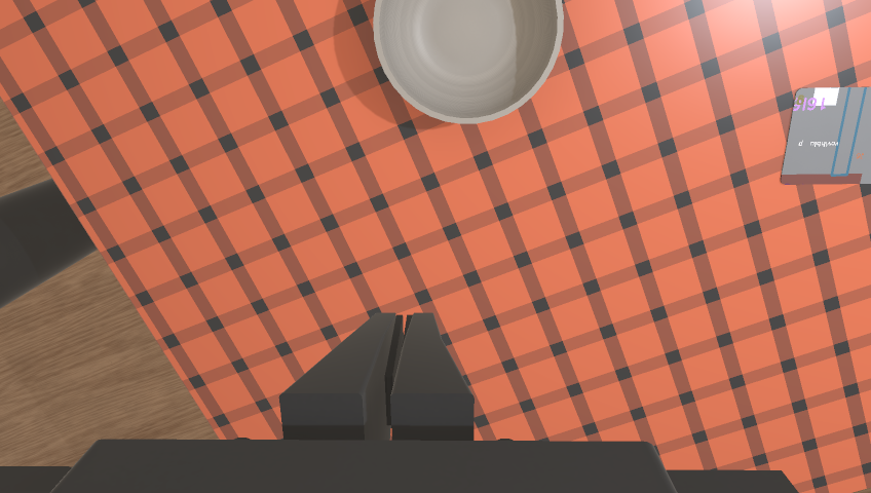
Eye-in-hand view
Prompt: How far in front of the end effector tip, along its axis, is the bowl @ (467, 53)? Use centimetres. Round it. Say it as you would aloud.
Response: Twenty-two centimetres.

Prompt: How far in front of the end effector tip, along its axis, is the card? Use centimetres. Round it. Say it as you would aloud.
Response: Twenty-two centimetres.

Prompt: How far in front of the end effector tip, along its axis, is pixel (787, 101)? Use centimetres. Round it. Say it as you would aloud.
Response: Twenty-two centimetres.

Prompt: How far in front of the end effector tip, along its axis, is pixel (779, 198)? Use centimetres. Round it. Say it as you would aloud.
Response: Twenty-two centimetres.

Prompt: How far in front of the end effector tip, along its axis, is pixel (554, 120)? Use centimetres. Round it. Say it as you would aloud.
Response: Twenty-two centimetres.

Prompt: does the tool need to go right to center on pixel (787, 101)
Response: Yep.

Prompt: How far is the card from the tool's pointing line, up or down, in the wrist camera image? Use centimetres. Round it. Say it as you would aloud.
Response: One centimetre up.

